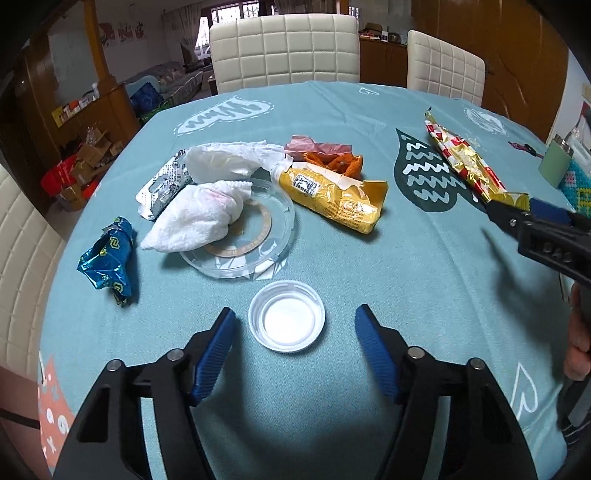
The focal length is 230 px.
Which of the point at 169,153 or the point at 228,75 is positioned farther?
the point at 228,75

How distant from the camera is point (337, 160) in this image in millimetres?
186

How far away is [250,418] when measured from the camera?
0.305ft

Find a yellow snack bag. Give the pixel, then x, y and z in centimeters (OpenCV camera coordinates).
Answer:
(332, 196), at (2.5, -3.8, 15.2)

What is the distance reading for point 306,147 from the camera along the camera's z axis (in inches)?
7.43

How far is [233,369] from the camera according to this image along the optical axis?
0.358 ft

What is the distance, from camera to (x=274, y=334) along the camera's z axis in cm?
11.9

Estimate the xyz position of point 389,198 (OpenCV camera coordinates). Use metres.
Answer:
(0.080, -0.044, 0.178)

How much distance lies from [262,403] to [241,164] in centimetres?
16.5

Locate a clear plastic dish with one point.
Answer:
[255, 236]

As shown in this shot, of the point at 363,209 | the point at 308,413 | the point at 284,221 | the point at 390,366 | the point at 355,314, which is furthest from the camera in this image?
the point at 284,221

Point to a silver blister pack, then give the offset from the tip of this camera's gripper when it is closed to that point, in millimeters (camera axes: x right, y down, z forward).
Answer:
(163, 185), offset (-118, -93, 41)

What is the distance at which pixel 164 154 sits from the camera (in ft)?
0.827

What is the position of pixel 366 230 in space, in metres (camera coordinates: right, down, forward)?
(0.047, -0.014, 0.145)

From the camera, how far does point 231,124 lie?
0.280 meters

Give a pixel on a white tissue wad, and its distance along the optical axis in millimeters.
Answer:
(196, 218), 137 millimeters

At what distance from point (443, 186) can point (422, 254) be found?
0.100 metres

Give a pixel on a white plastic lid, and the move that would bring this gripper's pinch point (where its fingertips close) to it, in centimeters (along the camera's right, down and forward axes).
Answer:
(287,320), offset (-0.4, 0.4, -0.8)

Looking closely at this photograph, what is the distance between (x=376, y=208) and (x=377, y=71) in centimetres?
69.9

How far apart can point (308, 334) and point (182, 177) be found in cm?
17.2

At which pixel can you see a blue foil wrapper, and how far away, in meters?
(107, 259), 0.118 meters

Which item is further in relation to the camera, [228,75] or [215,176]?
[228,75]

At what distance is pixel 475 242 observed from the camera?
0.488ft
